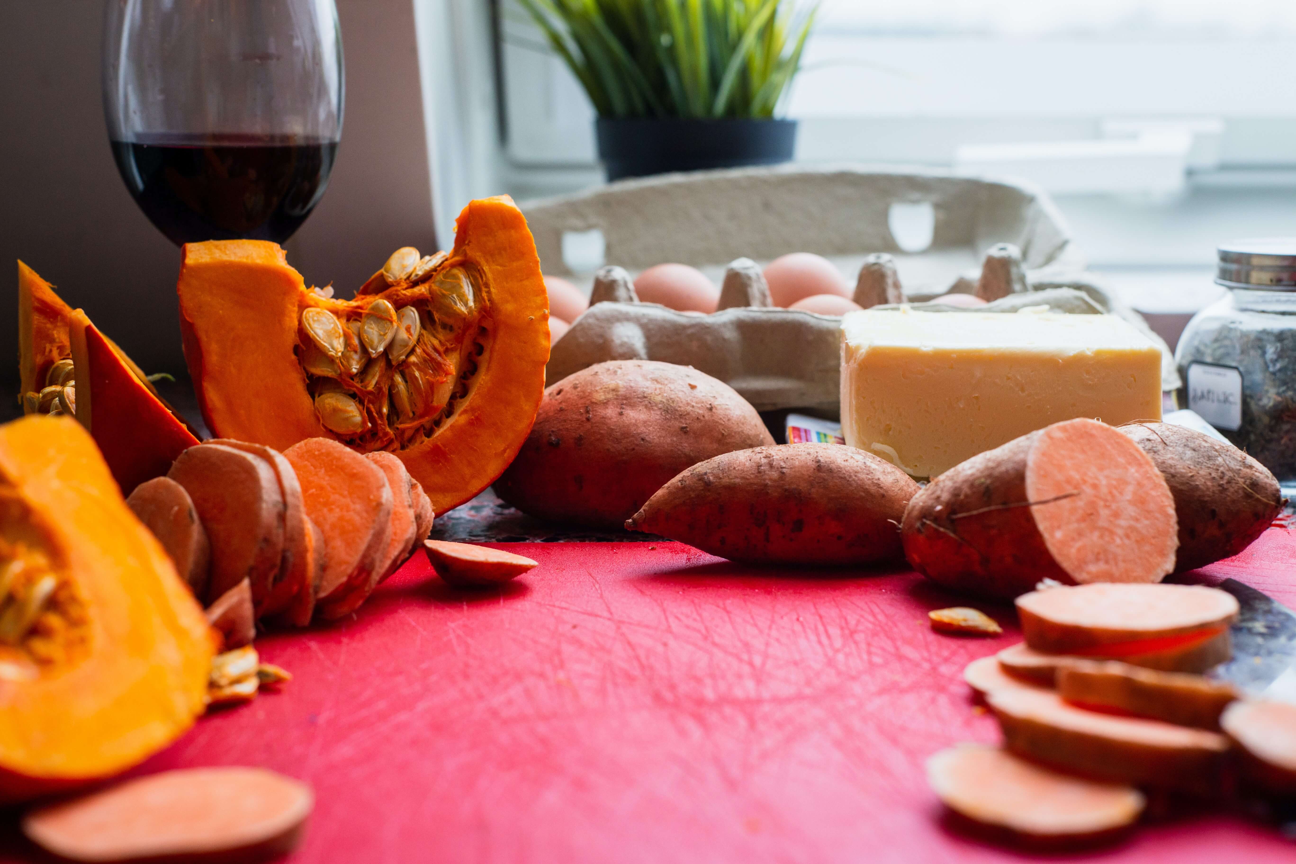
Query: From end to end, how long is the block of cheese at pixel <986, 380>? Use mm.
Result: 116mm
Query: how long is the thing, the black plant pot at pixel <691, 145>
Use mm.
Result: 109mm
Query: Camera-to-black plant pot at pixel <691, 145> range? Use mm.
Result: 977mm
Query: how far away is the whole sweet potato at pixel <787, 507> from the camera in this shot
Use mm.
Result: 582mm
Query: How much does the whole sweet potato at pixel <787, 507> measure along its longest side? Use mm.
Result: 98mm
